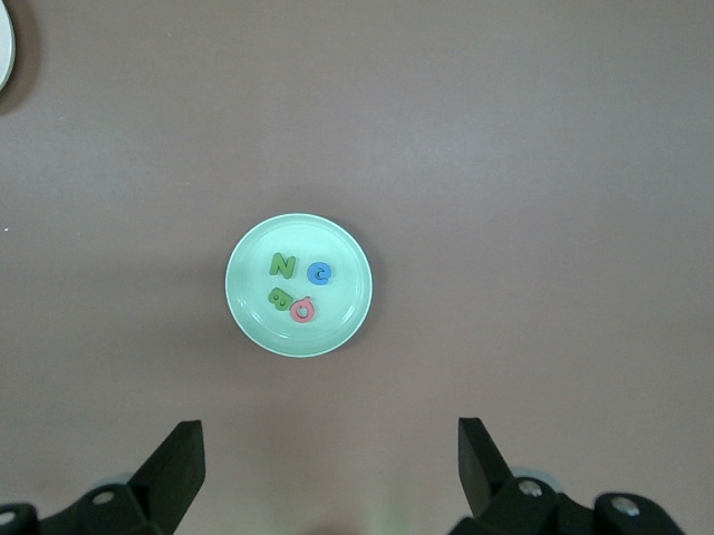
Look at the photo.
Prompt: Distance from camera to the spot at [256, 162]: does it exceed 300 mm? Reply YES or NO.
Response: YES

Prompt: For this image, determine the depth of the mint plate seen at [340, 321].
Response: 607 mm

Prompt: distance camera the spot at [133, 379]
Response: 631 mm

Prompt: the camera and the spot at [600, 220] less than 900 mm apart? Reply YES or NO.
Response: YES

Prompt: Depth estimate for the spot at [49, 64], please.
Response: 565 mm

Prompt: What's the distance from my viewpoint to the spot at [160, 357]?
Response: 626 mm

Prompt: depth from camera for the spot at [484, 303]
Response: 608 mm

